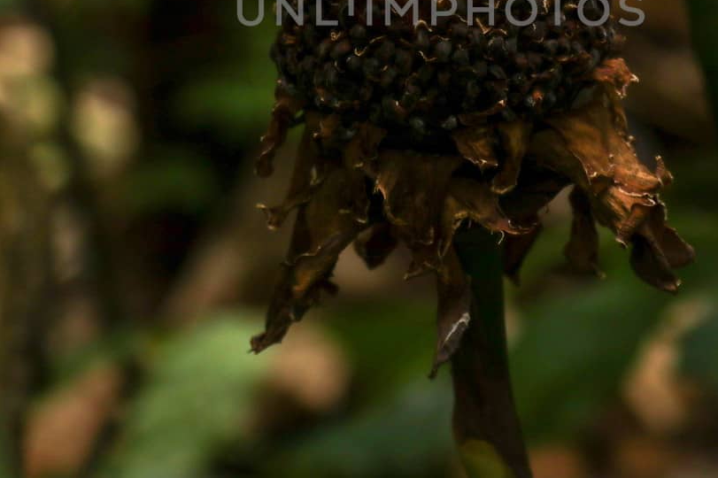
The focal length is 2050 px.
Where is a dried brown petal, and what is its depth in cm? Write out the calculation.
Pixel: (616, 182)
Opposite edges: (571, 111), (675, 287)
Apparent span = sqrt((675 - 571)^2 + (287 - 111)^2) = 204 px
True span ≈ 3.9 cm
Distance = focal length * true span / apparent span = 2050 * 3.9 / 204 = 39.2 cm
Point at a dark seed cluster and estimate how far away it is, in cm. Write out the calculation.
Pixel: (442, 46)
Opposite edges: (272, 55), (614, 29)
Apparent span = sqrt((614 - 272)^2 + (55 - 29)^2) = 343 px
True span ≈ 6.6 cm
Distance = focal length * true span / apparent span = 2050 * 6.6 / 343 = 39.4 cm
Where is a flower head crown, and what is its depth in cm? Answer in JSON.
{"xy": [451, 69], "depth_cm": 38.8}
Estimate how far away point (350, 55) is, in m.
0.392
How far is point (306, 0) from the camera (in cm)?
40.2
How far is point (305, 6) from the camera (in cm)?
40.3
